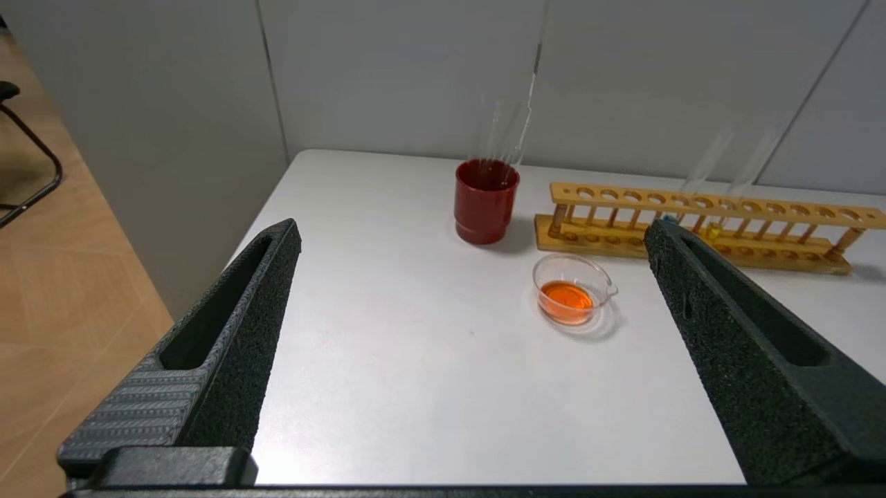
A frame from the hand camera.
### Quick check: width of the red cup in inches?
Roughly 2.9 in.

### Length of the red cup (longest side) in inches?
Roughly 4.4 in.

